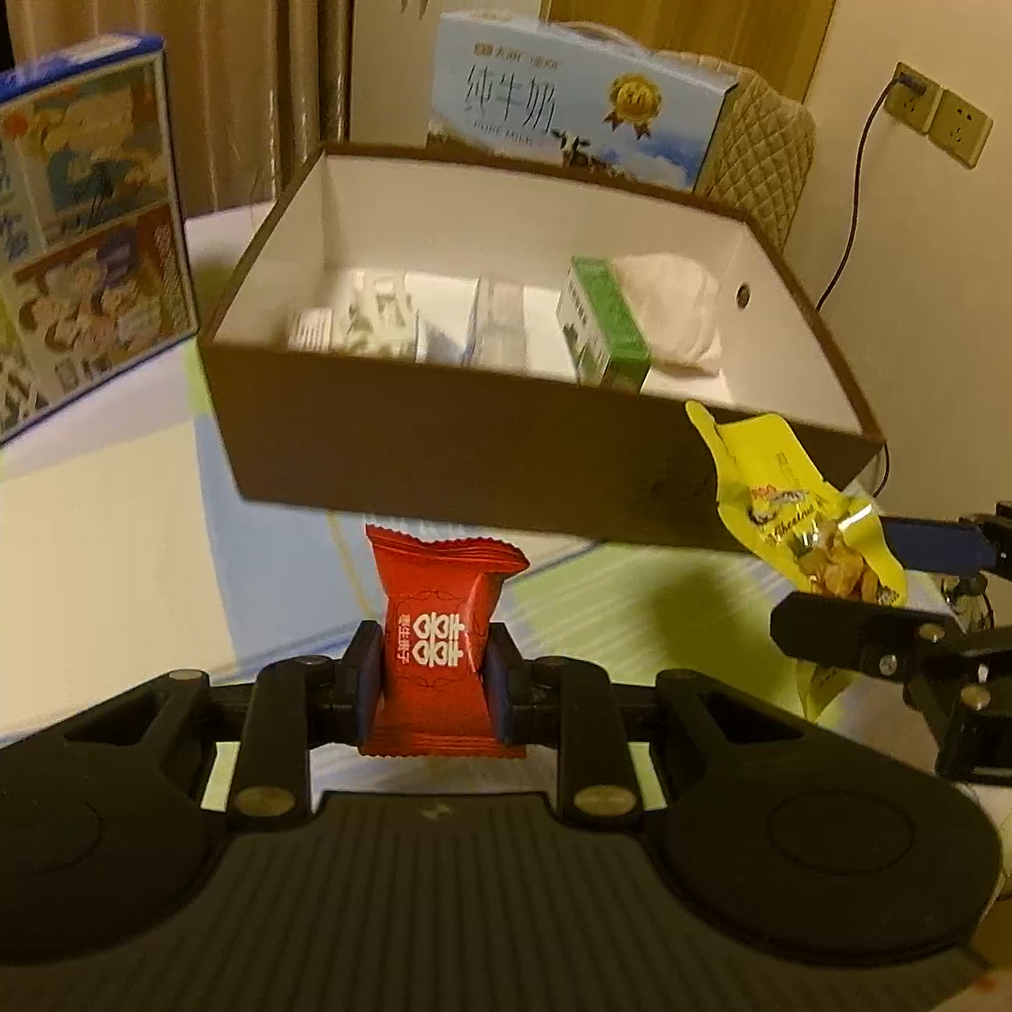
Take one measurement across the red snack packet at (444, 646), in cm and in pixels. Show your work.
Real span ≈ 5.6 cm
Edges: (441, 754), (447, 540)
Apparent span = sqrt((447 - 441)^2 + (754 - 540)^2) = 214 px
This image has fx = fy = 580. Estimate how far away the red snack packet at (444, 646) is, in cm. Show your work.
Depth = focal length * real span / apparent span = 580 * 5.6 / 214 = 15.2 cm
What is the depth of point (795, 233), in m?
0.758
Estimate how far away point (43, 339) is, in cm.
30.1
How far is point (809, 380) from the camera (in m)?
0.307
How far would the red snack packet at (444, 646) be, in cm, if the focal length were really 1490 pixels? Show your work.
Depth = focal length * real span / apparent span = 1490 * 5.6 / 214 = 39.0 cm
